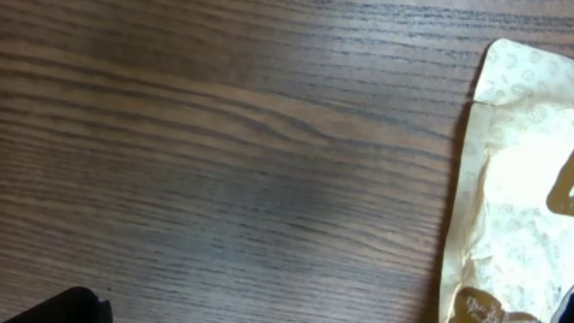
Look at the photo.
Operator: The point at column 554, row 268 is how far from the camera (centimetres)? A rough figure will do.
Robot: 19cm
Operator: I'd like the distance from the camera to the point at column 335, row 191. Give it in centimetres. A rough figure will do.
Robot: 20cm
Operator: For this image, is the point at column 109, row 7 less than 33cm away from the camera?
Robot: yes
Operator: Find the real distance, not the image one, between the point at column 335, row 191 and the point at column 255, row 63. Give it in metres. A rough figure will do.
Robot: 0.07m
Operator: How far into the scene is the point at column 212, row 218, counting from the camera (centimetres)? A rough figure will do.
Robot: 21cm
